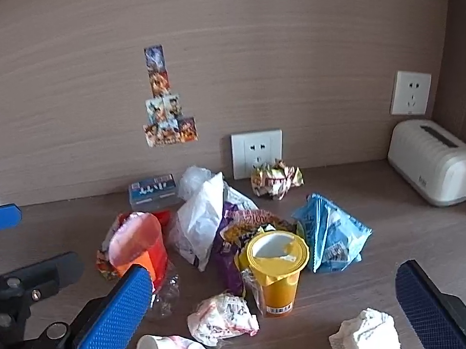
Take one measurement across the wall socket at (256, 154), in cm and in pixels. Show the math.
True size ~ 8.8 cm
Edges: (230, 157), (282, 152)
Size in the image = sqrt((282 - 230)**2 + (157 - 152)**2) = 52 px
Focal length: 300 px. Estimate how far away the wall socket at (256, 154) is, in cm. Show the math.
Depth = focal length * true size / size in the image = 300 * 8.8 / 52 = 50.8 cm
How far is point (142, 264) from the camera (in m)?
0.249
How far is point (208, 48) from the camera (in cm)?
40.0
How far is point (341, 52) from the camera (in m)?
0.444
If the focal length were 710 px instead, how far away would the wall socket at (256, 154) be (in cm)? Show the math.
Depth = focal length * true size / size in the image = 710 * 8.8 / 52 = 120.2 cm
